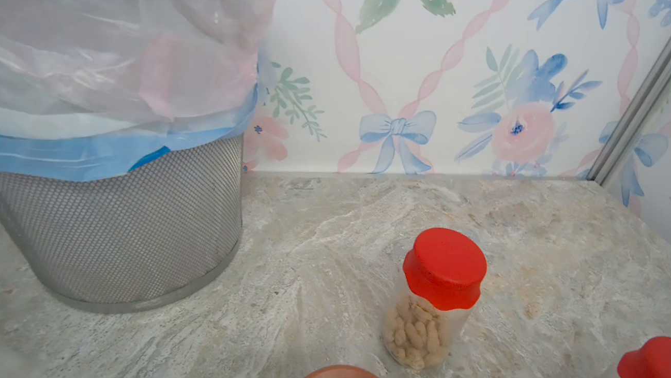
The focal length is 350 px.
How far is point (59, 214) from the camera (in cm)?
26.3
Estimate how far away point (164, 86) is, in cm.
22.3
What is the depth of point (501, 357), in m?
0.384
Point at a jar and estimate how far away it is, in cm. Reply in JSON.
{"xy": [431, 302], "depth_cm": 29.1}
